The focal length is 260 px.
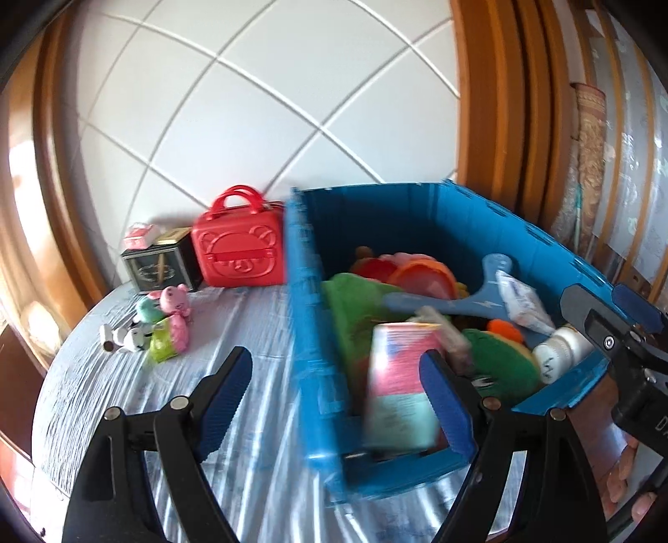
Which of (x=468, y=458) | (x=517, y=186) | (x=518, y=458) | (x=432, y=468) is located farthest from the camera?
(x=517, y=186)

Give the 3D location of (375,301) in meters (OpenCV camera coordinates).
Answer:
(0.053, 0.025, 0.320)

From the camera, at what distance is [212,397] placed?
7.4 cm

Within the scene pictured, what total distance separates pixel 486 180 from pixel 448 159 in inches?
5.92

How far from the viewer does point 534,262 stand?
13.25 inches

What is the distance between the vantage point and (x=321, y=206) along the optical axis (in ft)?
1.902

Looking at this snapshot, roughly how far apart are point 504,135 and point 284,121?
2.195ft

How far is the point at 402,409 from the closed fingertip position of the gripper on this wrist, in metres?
0.058

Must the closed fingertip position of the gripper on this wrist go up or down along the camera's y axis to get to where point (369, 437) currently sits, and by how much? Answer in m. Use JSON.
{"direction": "down", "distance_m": 0.056}

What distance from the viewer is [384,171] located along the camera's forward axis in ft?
2.479

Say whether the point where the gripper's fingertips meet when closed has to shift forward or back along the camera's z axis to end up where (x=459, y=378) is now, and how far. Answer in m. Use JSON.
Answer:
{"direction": "back", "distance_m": 0.045}

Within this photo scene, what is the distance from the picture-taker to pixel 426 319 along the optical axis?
0.267 m

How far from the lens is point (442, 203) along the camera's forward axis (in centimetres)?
60.3

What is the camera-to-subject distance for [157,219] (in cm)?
75.5

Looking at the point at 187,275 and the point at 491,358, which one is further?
the point at 187,275

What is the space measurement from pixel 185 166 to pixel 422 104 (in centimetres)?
78.6

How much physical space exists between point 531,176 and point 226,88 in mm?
1019

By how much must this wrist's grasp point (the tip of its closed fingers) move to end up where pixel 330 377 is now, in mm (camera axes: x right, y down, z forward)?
(-2, 23, 16)

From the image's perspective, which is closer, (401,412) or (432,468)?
(432,468)

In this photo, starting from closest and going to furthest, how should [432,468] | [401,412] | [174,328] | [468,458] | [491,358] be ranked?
[468,458] → [432,468] → [401,412] → [491,358] → [174,328]

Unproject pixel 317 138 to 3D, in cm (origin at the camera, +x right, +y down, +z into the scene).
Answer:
(-4.9, -42.9, 68.4)

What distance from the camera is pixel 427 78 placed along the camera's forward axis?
1.888ft

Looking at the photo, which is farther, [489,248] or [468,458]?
[489,248]

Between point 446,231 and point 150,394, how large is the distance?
32.50 inches

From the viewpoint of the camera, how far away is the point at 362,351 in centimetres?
28.1

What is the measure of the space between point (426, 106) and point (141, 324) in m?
1.131

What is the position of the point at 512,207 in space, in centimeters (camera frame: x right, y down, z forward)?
(60.3, -25.0, 68.5)
